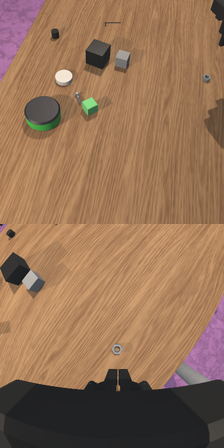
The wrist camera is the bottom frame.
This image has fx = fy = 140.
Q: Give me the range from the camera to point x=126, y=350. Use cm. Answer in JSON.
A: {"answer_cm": 28.2}
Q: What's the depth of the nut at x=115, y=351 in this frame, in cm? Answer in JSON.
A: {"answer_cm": 27.4}
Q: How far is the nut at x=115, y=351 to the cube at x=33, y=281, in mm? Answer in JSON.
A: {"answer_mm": 230}
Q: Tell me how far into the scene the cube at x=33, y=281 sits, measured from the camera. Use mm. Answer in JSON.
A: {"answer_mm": 240}
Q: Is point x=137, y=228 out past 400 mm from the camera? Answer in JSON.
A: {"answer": false}
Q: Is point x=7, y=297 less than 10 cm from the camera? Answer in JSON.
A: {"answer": false}
